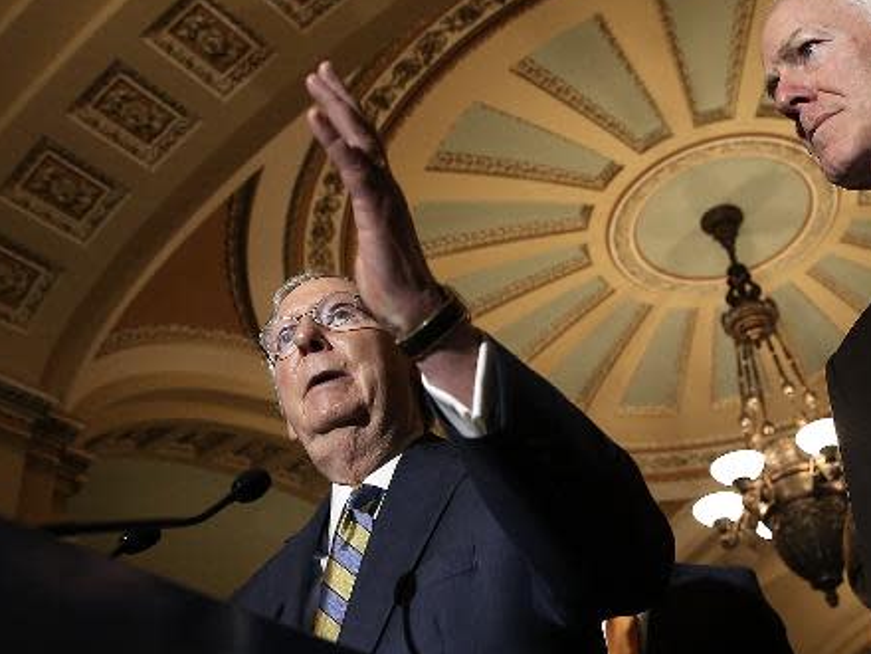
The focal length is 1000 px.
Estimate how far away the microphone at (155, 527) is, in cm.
106.7
